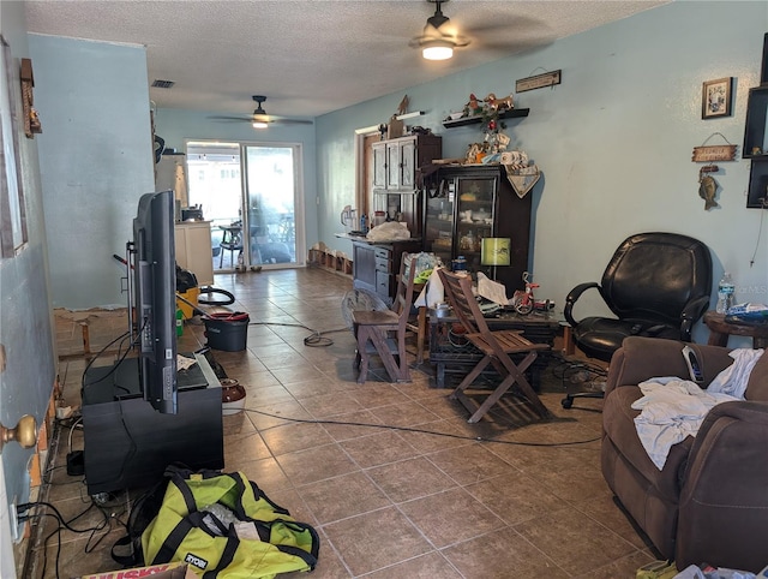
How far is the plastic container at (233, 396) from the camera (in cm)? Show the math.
Opposite edges: (231, 378), (231, 415)
Actual span: about 21.7 cm
Span in the image = 415 - 378 = 37 px
Focal length: about 550 px
Distance = focal length * actual span / span in the image = 550 * 21.7 / 37 = 322.6 cm
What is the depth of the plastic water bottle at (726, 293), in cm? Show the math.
Opposite edges: (727, 272), (723, 314)
Actual span: about 23.9 cm
Span in the image = sqrt((727 - 723)^2 + (314 - 272)^2) = 42 px
Distance = focal length * actual span / span in the image = 550 * 23.9 / 42 = 313.0 cm
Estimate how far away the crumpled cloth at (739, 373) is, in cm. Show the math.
Opposite edges: (707, 391), (763, 349)
Actual span: about 28.5 cm
Span in the image = sqrt((763 - 707)^2 + (391 - 349)^2) = 70 px
Distance = focal length * actual span / span in the image = 550 * 28.5 / 70 = 223.9 cm
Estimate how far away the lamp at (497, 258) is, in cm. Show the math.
Opposite edges: (493, 237), (493, 279)
Actual span: about 32.5 cm
Span in the image = 279 - 237 = 42 px
Distance = focal length * actual span / span in the image = 550 * 32.5 / 42 = 425.6 cm
